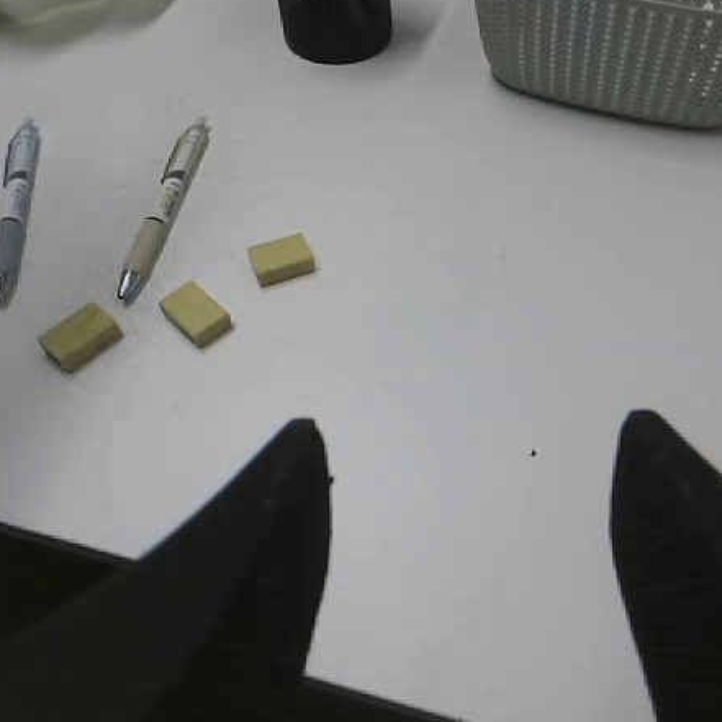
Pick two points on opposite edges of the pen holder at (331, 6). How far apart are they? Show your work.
Actual size: about 7.1 cm
Edge pixels: (279, 6), (388, 6)
Size in pixels = 388 - 279 = 109 px
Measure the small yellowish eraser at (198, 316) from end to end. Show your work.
Actual size: about 3.3 cm
Edge pixels: (173, 291), (219, 336)
Size in pixels = sqrt((219 - 173)^2 + (336 - 291)^2) = 64 px
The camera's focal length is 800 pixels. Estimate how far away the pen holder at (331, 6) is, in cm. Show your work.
Depth = focal length * actual size / size in pixels = 800 * 7.1 / 109 = 52.1 cm
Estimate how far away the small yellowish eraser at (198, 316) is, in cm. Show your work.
Depth = focal length * actual size / size in pixels = 800 * 3.3 / 64 = 41.2 cm
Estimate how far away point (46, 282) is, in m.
0.418
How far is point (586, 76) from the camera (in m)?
0.490
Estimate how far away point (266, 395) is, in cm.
38.0
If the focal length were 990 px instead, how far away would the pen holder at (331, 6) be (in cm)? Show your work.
Depth = focal length * actual size / size in pixels = 990 * 7.1 / 109 = 64.5 cm
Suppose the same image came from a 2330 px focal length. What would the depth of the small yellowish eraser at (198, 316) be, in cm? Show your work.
Depth = focal length * actual size / size in pixels = 2330 * 3.3 / 64 = 120.1 cm
